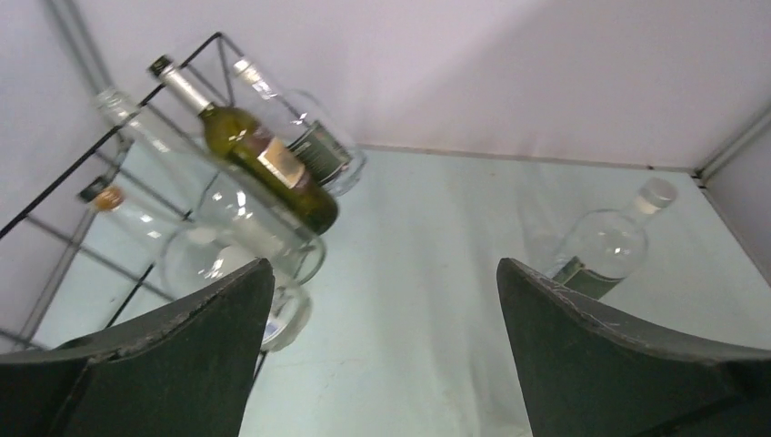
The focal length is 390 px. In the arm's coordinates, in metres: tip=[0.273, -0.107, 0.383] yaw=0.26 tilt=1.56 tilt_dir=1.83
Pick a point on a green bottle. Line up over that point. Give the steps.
Green bottle: at (239, 140)
Where the gripper would land: below the picture
Error right in the picture: about -0.149 m
Error up in the picture: about 0.294 m
Picture right, in the arm's axes = (cos(yaw), sin(yaw)) = (cos(0.26), sin(0.26)) = (0.966, 0.257)
Picture up, in the arm's axes = (-sin(yaw), cos(yaw)) = (-0.257, 0.966)
Move = error right * picture right + error up * picture up = -0.149 * (0.966, 0.257) + 0.294 * (-0.257, 0.966) = (-0.219, 0.246) m
New position = tip + move = (0.273, -0.107) + (-0.219, 0.246) = (0.054, 0.139) m
Length of the move = sqrt((-0.219)^2 + 0.246^2) = 0.329 m
Already lined up (within 0.02 m)? 0.329 >= 0.02, so no
